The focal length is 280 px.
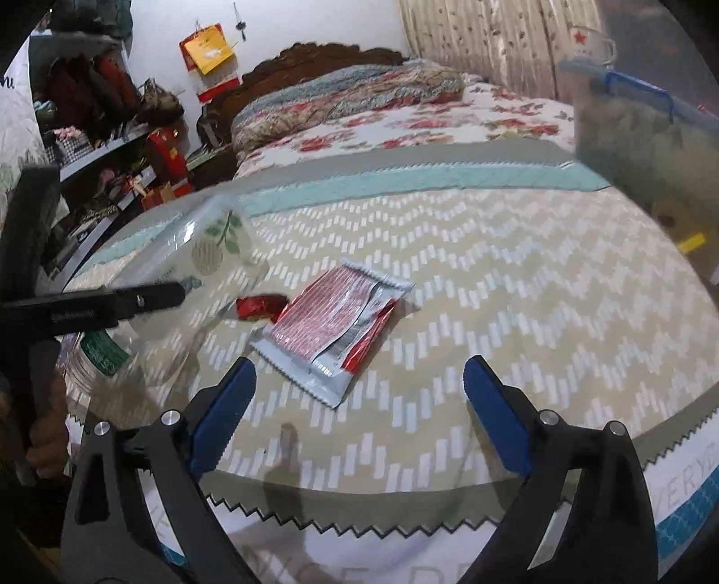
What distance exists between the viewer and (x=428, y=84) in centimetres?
115.7

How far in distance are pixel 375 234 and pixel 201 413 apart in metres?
0.20

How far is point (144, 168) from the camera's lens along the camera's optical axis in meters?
1.42

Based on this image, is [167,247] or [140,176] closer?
[167,247]

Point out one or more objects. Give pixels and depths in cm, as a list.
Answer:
- carved wooden headboard [314, 59]: 161.0 cm

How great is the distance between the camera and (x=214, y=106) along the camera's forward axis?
1.63 m

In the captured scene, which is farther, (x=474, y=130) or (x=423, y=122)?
(x=423, y=122)

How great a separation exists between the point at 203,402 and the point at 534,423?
0.10 metres

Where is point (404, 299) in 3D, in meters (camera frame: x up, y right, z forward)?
(-0.006, 0.029, 0.176)

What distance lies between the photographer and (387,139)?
74.8 centimetres

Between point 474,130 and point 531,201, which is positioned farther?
point 474,130

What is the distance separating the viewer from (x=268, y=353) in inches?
6.30

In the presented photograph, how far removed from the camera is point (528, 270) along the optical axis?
170 mm

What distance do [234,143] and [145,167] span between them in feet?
2.98

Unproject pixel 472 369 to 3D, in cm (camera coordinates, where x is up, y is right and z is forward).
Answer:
(-3.3, 4.6, 10.4)

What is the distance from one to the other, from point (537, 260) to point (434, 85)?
4.782 ft

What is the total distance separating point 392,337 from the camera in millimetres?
157

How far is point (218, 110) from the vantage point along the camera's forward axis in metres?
1.66
